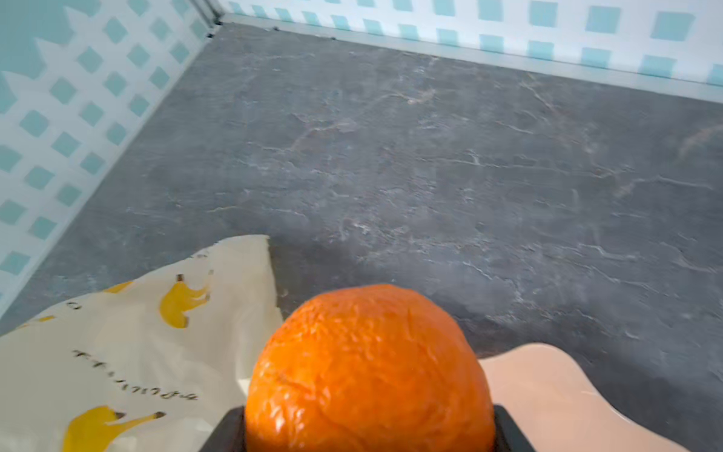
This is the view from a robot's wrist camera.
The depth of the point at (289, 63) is 60 centimeters.
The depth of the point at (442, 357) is 8 centimeters.
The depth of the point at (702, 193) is 35 centimeters.
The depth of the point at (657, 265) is 34 centimeters.
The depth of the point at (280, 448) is 8 centimeters.
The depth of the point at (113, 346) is 26 centimeters.
